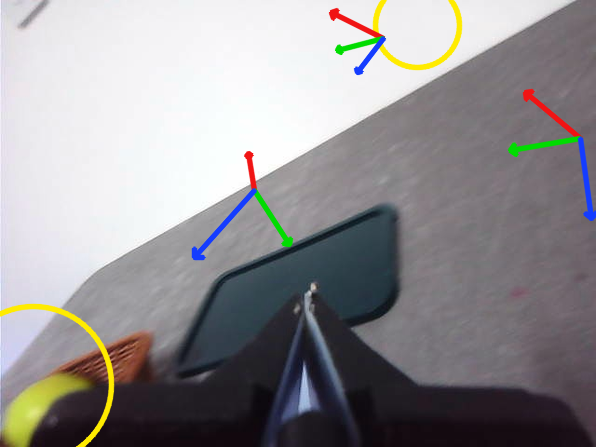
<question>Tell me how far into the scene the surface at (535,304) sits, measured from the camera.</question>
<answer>roughly 264 mm</answer>
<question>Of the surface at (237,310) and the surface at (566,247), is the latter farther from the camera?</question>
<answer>no</answer>
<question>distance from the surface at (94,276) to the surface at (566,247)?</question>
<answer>roughly 1065 mm</answer>
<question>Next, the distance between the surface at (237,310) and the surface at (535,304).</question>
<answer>roughly 301 mm</answer>
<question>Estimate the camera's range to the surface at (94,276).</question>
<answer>roughly 1069 mm</answer>
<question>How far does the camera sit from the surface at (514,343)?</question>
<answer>roughly 253 mm</answer>
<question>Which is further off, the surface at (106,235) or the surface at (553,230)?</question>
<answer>the surface at (106,235)</answer>
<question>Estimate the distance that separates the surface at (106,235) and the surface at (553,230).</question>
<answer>roughly 979 mm</answer>
